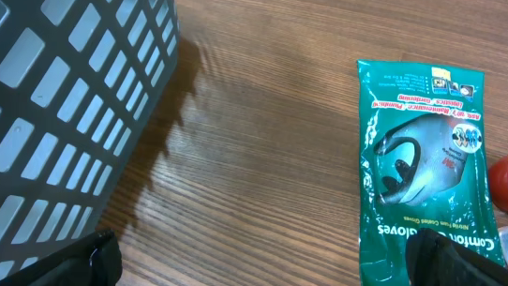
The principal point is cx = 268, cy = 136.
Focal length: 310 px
1. Along the camera axes (x forward, y right, z down), how far is the teal packet from the camera in each direction? Give signed values in millimeters.
297, 153, 37
